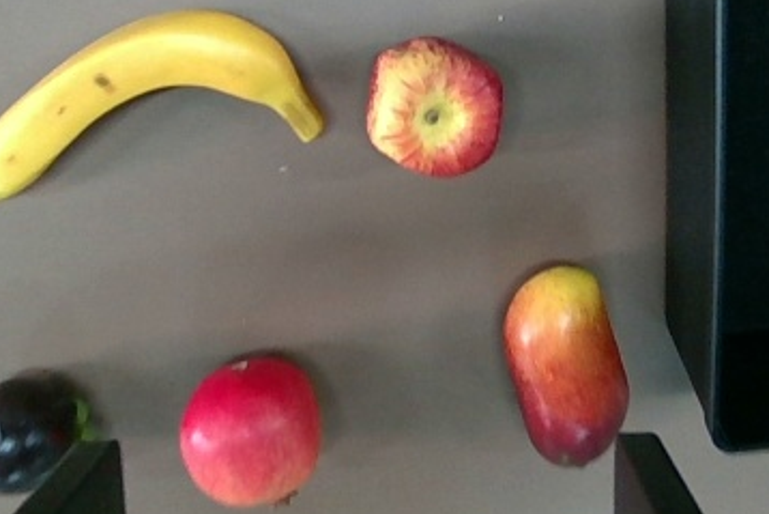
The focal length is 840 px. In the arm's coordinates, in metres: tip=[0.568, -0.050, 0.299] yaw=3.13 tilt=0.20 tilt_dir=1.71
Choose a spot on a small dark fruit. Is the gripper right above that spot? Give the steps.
Small dark fruit: at (20, 433)
Where the gripper would land: (389, 126)
Error right in the image ≈ -0.210 m
Error up in the image ≈ -0.173 m
Image right, in the arm's axes = (cos(yaw), sin(yaw)) = (cos(3.13), sin(3.13)) = (-1.000, 0.012)
Image up, in the arm's axes = (-sin(yaw), cos(yaw)) = (-0.012, -1.000)
Move = error right · image right + error up · image up = -0.210 · (-1.000, 0.012) + (-0.173) · (-0.012, -1.000) = (0.212, 0.170) m
Goal = tip + move = (0.568, -0.050) + (0.212, 0.170) = (0.780, 0.120) m
Length of the move = √(0.212² + 0.170²) = 0.272 m
Lined up (within 0.02 m)? 0.272 ≥ 0.02, so no
